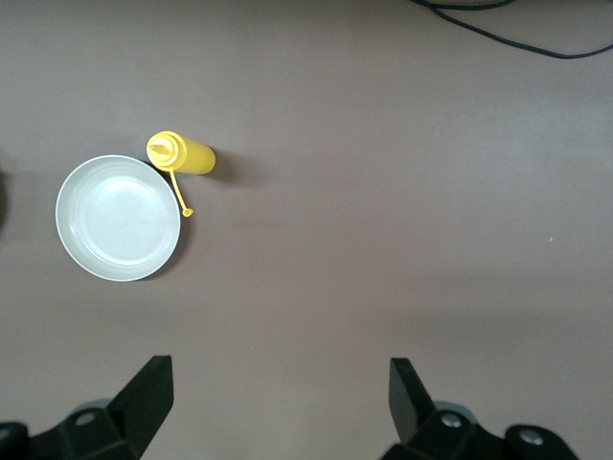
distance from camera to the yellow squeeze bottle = 17 inches.
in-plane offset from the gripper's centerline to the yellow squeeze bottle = Left 6 inches / up 5 inches.
